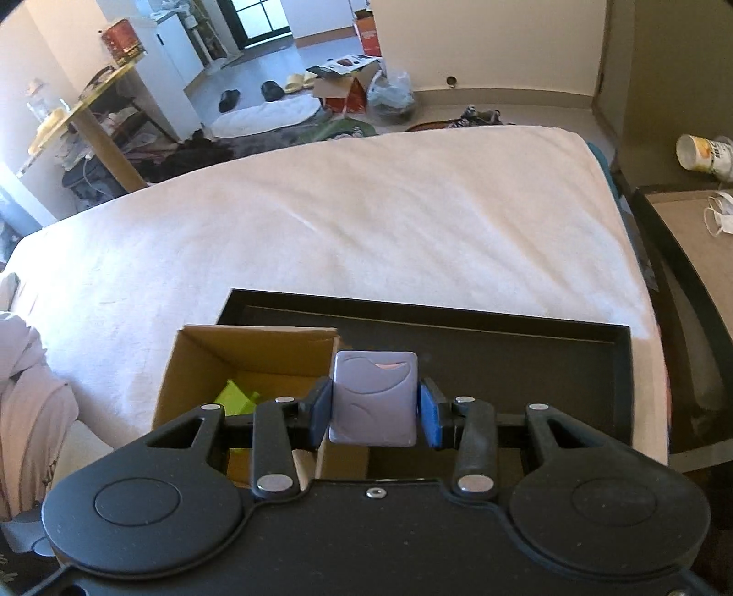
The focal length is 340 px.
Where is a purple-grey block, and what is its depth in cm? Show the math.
Location: (374, 399)
Edge pixels: (372, 446), (375, 351)
Apparent size = sqrt((375 - 372)^2 + (446 - 351)^2) = 95 px
Actual size ≈ 3.8 cm
Distance = focal length * actual size / apparent size = 340 * 3.8 / 95 = 13.6 cm
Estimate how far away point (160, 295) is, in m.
0.406
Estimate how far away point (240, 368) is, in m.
0.295
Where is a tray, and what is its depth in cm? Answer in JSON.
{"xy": [504, 361], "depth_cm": 27.8}
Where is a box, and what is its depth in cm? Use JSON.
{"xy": [183, 366], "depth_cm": 24.4}
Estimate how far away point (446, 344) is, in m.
0.296
